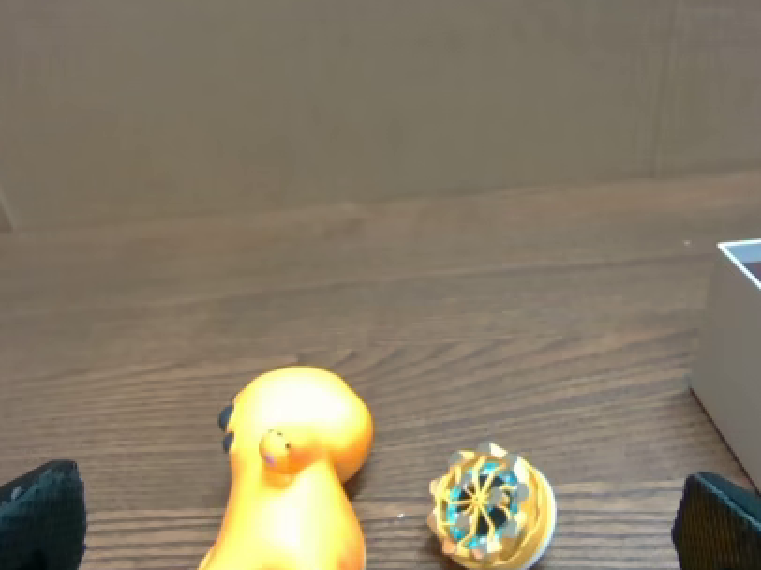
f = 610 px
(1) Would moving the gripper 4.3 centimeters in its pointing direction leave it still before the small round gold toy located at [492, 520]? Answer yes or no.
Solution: Yes.
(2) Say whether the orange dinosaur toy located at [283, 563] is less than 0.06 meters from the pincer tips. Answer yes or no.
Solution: No.
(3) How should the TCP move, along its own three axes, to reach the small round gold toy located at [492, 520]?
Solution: Right: 4.4 centimeters, down: 12.4 centimeters, forward: 10.6 centimeters.
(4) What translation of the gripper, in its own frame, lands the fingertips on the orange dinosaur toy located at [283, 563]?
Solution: Left: 3.3 centimeters, down: 10.3 centimeters, forward: 6.9 centimeters.
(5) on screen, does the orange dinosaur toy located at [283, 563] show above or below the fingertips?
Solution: Below.
